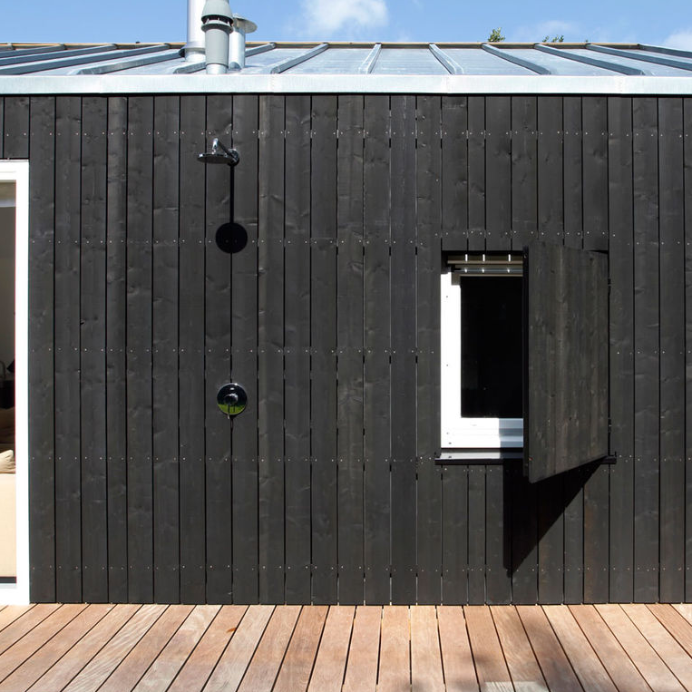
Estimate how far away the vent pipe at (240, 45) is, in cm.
395.7
